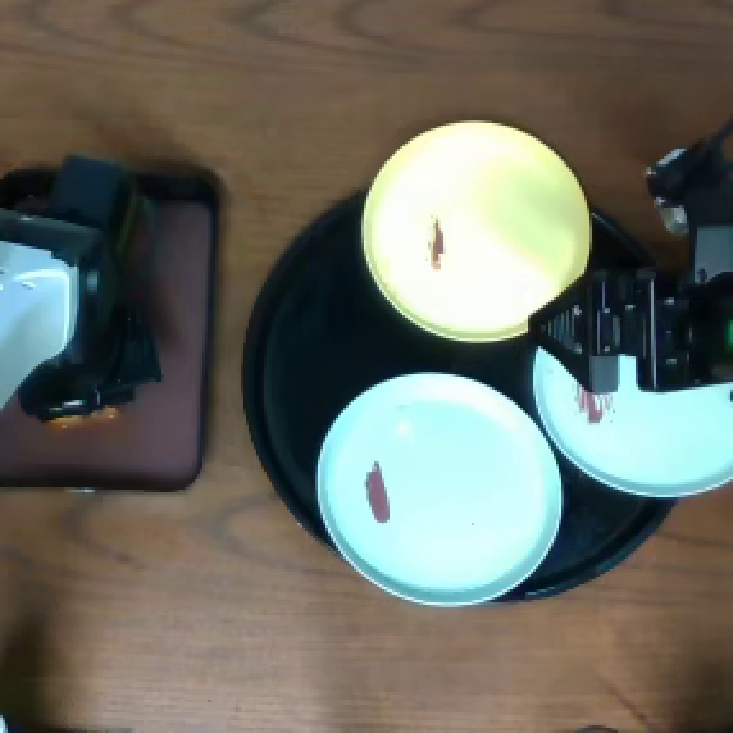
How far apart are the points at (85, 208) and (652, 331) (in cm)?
34.6
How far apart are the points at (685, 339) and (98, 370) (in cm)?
37.6
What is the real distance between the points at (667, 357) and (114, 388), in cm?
37.8
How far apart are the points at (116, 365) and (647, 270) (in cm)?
36.2
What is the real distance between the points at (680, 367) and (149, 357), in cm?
36.4
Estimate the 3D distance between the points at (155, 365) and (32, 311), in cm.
23.4
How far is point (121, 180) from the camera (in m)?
0.761
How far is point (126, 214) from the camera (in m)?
0.763
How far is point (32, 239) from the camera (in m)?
0.650
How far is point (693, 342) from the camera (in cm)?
62.8
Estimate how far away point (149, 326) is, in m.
0.837
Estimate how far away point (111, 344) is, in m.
0.780
